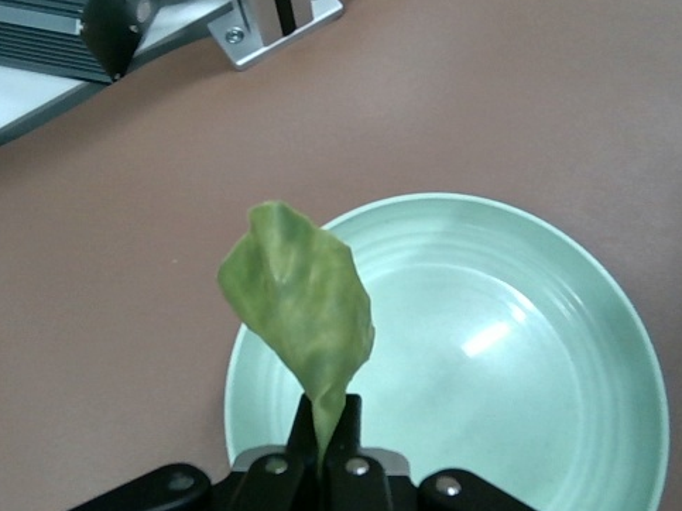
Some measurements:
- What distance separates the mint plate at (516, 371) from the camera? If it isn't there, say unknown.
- 26.2 centimetres
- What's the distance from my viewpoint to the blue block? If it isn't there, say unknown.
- unknown
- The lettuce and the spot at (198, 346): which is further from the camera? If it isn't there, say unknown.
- The spot at (198, 346)
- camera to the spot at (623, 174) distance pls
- 29.8 centimetres
